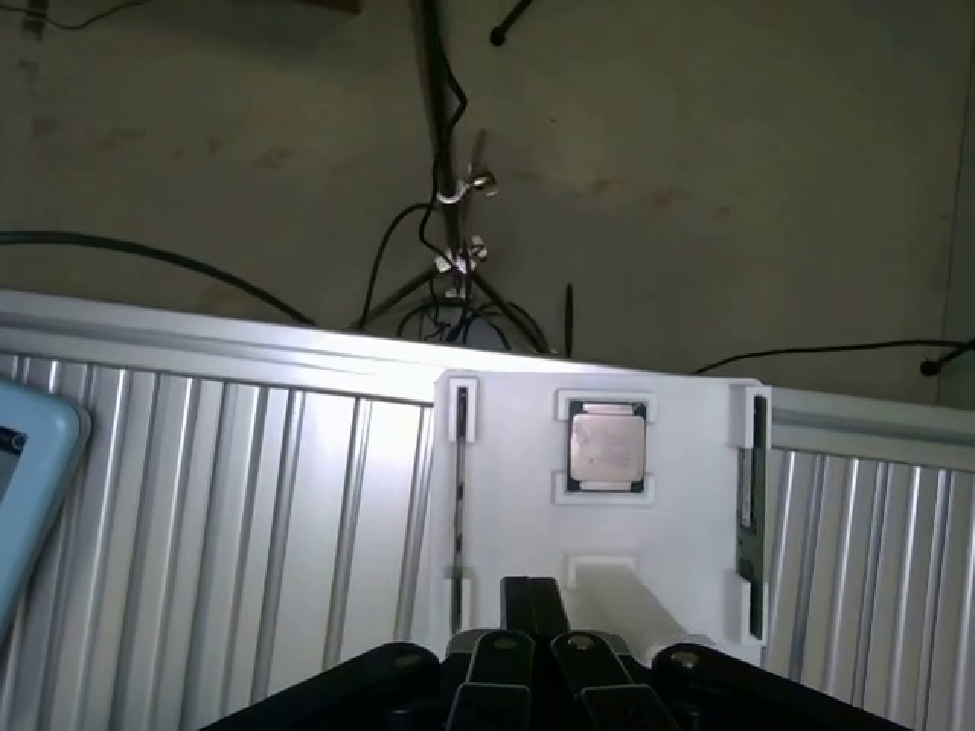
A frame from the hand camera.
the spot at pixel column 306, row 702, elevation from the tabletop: 26.7 centimeters.
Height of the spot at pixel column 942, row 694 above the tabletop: 0.0 centimeters.
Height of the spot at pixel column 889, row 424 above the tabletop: 0.0 centimeters.
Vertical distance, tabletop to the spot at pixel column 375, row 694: 26.1 centimeters.
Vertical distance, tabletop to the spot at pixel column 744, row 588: 3.0 centimeters.
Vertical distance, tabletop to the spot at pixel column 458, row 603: 2.6 centimeters.
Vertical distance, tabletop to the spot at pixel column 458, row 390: 2.9 centimeters.
